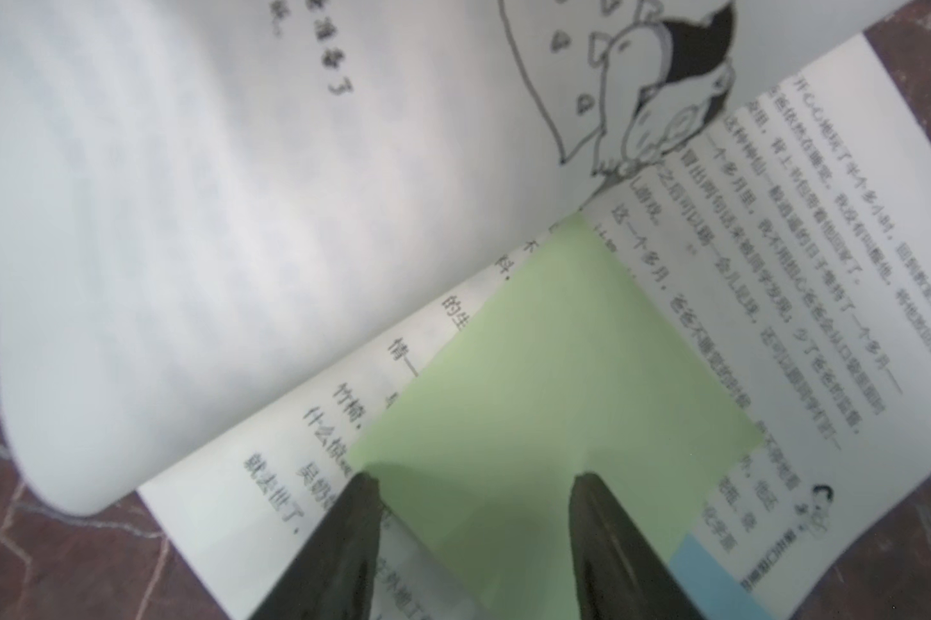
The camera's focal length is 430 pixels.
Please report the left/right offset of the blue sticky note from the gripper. 6.3 cm to the right
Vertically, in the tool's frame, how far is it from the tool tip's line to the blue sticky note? 3.6 cm down
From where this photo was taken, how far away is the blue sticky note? 10.9 cm
